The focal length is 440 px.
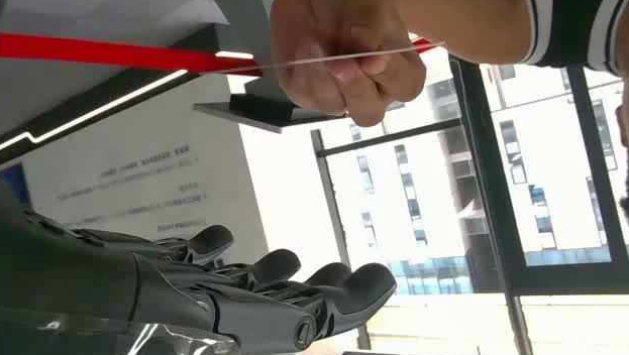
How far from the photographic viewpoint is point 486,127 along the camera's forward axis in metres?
3.40

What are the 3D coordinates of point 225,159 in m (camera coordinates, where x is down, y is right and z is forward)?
(-0.137, -0.690, 3.305)

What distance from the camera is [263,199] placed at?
331.8 centimetres

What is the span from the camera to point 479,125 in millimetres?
3424

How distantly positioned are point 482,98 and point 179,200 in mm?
2528

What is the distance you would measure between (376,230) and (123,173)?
233.8 cm

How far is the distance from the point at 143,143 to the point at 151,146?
103mm

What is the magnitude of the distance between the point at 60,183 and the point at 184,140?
5.532ft

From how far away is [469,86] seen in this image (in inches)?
135.85

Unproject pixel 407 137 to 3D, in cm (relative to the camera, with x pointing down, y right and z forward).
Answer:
(-34.9, 79.5, 384.6)

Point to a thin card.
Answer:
[306,62]

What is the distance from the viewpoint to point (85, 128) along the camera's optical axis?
12.924 feet

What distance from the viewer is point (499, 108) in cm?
339.4

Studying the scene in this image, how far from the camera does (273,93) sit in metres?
1.23

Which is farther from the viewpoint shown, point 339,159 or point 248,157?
point 339,159

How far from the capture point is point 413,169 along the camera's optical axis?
385.0cm
